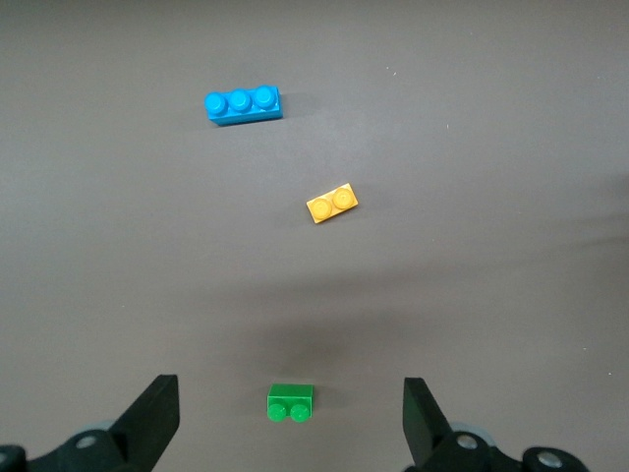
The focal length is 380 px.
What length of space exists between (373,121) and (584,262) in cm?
35.9

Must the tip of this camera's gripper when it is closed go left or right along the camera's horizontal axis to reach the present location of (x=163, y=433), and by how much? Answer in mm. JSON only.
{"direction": "left", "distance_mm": 45}

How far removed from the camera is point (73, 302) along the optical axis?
1.850 ft

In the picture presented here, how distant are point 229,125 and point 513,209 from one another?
0.415 metres

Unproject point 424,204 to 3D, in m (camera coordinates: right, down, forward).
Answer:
(0.149, -0.051, 0.534)

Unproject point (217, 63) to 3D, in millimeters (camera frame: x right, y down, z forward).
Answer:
(-138, -244, 522)

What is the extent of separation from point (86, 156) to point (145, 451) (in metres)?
0.534

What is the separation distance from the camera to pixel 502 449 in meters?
0.569

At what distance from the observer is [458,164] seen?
0.527 metres

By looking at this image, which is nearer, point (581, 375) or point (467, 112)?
point (467, 112)

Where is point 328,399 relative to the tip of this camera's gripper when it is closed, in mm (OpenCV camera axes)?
(27, 176, 404)

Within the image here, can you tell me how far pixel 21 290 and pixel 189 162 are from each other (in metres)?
0.321

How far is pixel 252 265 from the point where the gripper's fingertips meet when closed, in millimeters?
396

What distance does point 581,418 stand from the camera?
56.0 centimetres

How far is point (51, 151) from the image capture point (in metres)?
0.541

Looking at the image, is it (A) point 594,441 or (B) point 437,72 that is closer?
(B) point 437,72

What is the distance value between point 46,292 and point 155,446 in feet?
1.834

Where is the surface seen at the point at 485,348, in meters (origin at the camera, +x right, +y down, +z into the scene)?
(0.244, 0.158, 0.553)

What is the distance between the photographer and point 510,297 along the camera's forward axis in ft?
1.785

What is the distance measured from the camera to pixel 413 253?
0.542 meters

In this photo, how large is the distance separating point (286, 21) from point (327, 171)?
8.28 inches

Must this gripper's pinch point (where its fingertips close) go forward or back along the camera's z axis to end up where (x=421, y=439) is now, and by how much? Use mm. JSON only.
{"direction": "back", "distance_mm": 40}

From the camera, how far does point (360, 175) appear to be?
53.3 centimetres

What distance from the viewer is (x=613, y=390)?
554 millimetres
